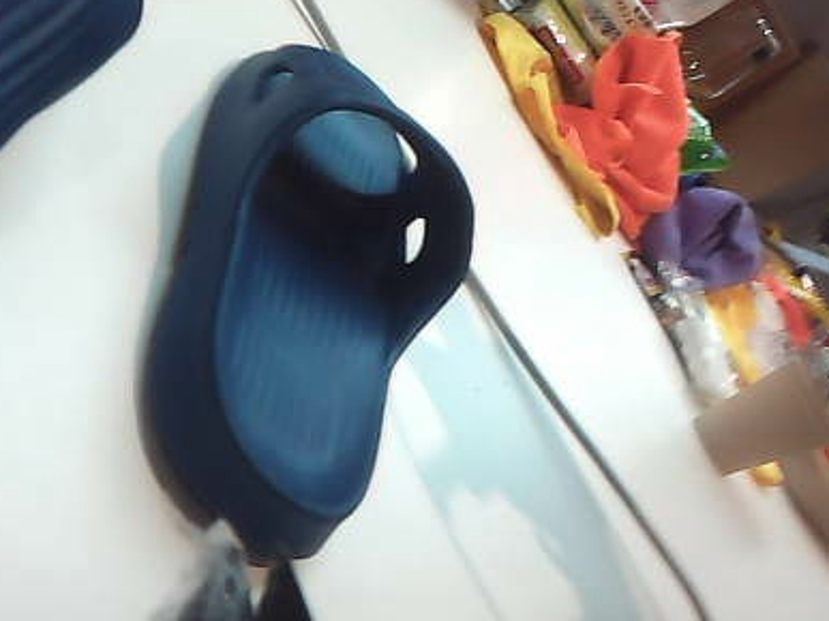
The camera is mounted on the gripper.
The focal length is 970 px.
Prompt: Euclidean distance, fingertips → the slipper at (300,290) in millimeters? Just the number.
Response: 268

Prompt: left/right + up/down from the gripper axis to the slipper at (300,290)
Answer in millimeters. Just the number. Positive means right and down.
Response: -10, 128

